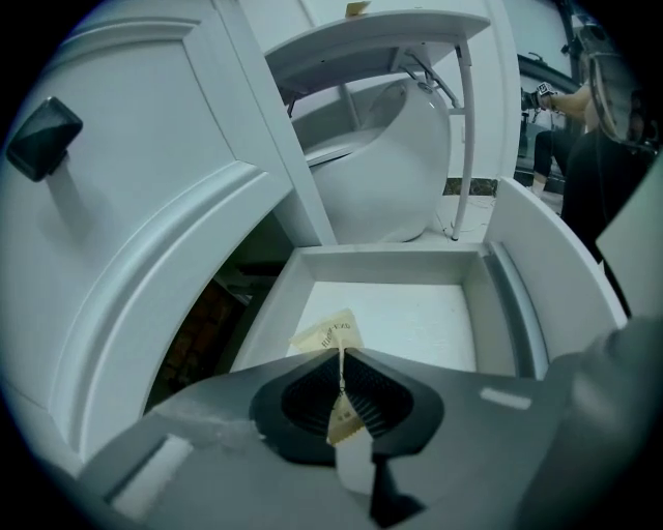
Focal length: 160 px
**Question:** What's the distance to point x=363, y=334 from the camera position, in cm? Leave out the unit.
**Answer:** 16.3

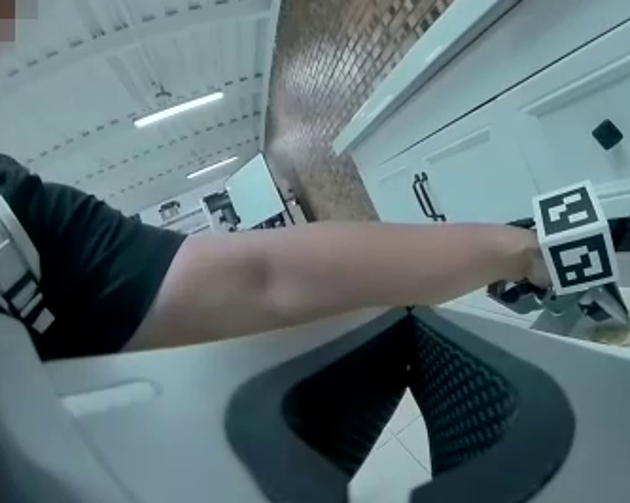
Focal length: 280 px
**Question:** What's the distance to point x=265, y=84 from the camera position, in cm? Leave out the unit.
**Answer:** 391.3

